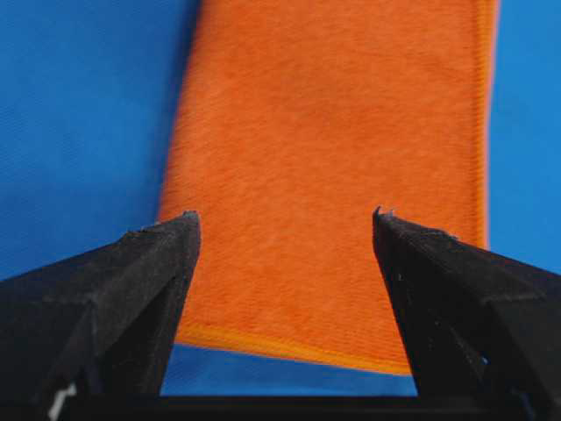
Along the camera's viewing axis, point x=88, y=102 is 21.5 centimetres out.
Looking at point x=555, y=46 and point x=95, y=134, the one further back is point x=555, y=46.
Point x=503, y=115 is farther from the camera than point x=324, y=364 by 5.5 centimetres.
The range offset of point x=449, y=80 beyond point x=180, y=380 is 5.2 centimetres.
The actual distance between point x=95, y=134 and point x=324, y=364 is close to 12.5 centimetres.
